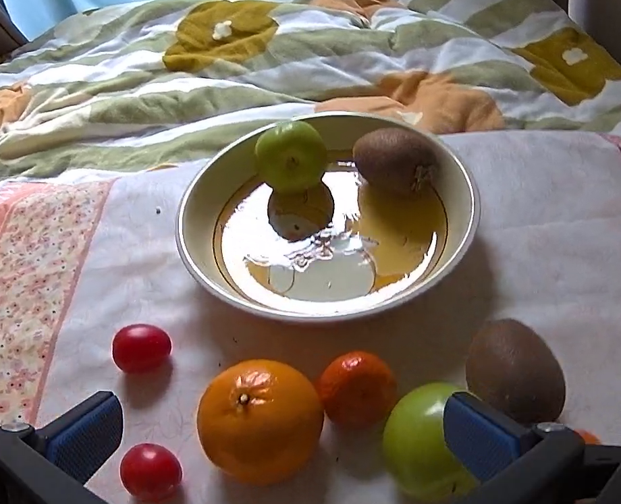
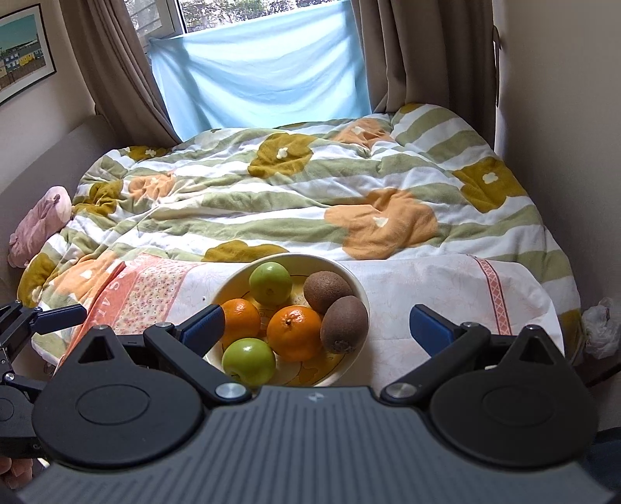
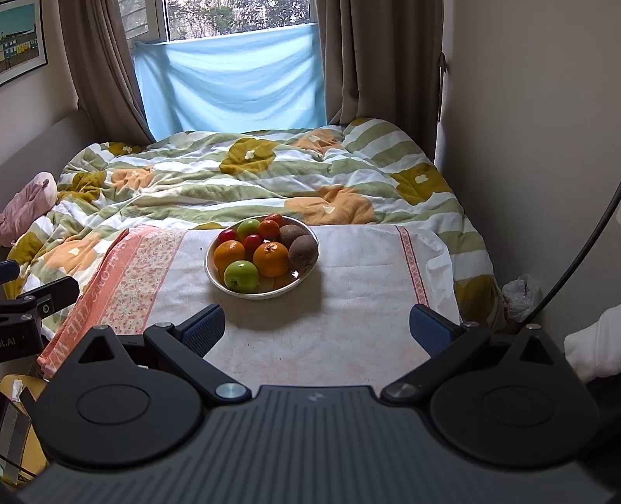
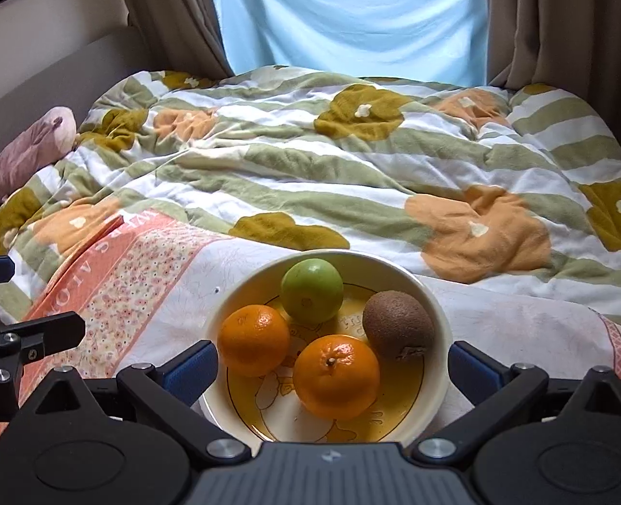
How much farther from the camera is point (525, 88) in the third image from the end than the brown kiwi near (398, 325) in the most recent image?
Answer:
52.0 cm
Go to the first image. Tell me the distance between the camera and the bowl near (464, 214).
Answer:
31.4 cm
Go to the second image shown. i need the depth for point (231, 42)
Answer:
121.1 cm
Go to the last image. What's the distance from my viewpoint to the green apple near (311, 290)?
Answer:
28.8 cm
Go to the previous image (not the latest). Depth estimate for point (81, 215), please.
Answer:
93.7 cm
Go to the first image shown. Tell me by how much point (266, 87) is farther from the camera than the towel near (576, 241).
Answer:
55.0 cm
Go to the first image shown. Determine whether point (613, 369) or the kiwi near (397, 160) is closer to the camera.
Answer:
point (613, 369)
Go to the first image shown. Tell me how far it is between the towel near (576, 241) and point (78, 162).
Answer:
78.9 cm
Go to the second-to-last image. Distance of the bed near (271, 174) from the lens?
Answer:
106.0 cm
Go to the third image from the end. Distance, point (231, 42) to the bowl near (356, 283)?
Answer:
146.3 cm
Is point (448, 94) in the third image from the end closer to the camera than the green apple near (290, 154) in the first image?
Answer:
no
